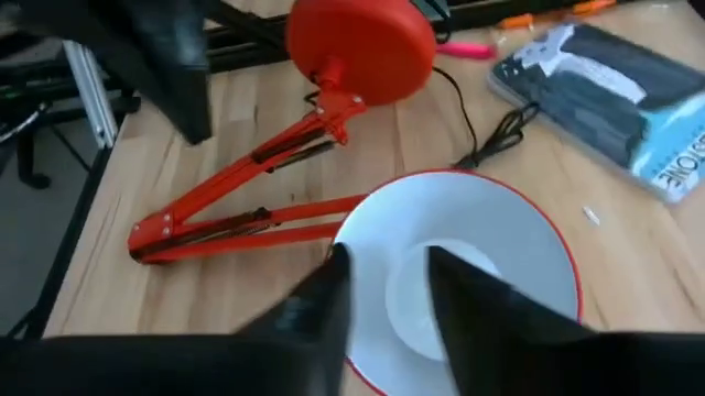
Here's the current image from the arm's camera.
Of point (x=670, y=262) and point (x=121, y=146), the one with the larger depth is point (x=121, y=146).
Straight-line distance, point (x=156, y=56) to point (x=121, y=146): 36.7 cm.
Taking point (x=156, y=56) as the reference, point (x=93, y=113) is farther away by 29.5 cm.
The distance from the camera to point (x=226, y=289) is 32.9 cm.
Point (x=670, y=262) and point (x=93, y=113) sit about 62.8 cm from each other.
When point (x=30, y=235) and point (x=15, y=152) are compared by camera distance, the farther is point (x=15, y=152).
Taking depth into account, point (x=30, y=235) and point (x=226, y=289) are 158.8 cm apart.
